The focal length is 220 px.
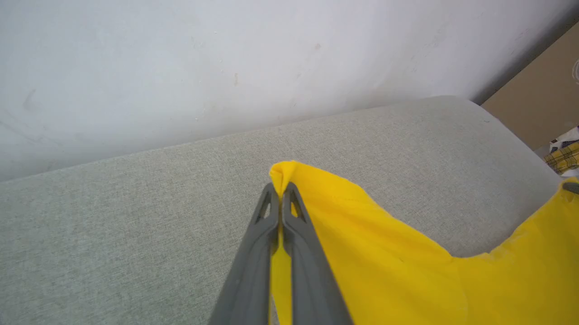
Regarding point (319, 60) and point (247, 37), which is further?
point (319, 60)

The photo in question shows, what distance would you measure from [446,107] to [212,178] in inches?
17.24

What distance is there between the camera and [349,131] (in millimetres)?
302

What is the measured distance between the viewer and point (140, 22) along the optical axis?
211 millimetres

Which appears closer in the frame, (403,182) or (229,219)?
(229,219)

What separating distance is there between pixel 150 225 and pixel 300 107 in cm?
30.7

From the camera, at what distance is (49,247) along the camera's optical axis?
0.481ft

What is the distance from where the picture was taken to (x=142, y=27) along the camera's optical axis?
0.215 metres

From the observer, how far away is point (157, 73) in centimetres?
25.9

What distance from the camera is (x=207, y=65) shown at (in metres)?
0.275

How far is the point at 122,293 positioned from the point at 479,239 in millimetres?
323

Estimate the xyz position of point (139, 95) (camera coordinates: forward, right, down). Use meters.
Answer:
(0.274, -0.186, -0.075)

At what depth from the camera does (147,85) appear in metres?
0.267

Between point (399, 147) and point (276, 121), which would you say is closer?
point (399, 147)

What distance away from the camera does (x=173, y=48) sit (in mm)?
243

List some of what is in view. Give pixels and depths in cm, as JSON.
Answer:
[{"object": "grey cushion", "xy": [135, 216], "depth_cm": 17.3}, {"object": "white wall", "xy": [226, 59], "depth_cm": 27.9}]

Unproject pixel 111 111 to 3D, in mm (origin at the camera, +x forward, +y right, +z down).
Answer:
(276, -225, -56)

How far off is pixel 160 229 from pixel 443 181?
0.313 metres
